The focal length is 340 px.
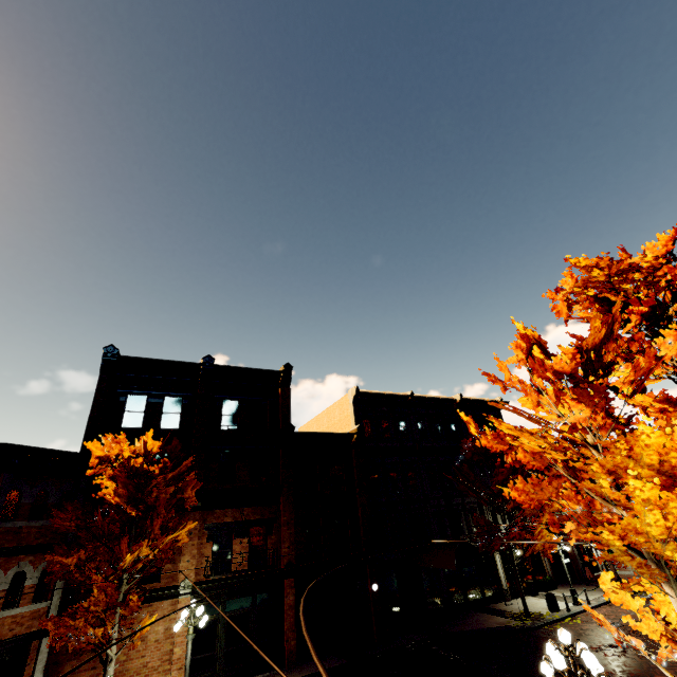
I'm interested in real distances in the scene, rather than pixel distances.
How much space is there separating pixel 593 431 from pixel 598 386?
1140mm

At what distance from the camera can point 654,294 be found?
44.2 ft

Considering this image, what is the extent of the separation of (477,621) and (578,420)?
62.2 feet

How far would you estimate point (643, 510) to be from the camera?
6293mm

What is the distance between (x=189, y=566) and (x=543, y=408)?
1691 centimetres

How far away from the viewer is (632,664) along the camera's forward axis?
1341cm

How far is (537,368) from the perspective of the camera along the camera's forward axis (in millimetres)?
7914

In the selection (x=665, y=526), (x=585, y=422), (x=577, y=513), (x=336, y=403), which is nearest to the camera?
(x=665, y=526)

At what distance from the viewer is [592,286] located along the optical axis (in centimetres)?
1509

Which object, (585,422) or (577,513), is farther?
(585,422)

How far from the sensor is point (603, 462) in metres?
6.98

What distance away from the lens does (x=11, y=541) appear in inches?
495

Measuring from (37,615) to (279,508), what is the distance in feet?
33.9

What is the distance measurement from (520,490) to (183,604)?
16.0 meters

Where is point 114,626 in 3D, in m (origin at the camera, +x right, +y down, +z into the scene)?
(-7.96, 10.26, 12.05)

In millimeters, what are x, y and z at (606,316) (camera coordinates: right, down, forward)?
(12836, -1038, 16203)

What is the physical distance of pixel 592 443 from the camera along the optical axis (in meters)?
8.41

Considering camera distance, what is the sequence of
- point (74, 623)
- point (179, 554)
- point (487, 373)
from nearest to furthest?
point (487, 373) → point (74, 623) → point (179, 554)

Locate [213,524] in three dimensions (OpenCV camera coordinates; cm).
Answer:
(-639, 947, 1727)

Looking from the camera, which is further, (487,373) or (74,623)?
(74,623)

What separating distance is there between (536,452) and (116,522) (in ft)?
50.9

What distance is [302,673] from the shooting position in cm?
1534

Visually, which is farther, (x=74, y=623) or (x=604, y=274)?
(x=604, y=274)
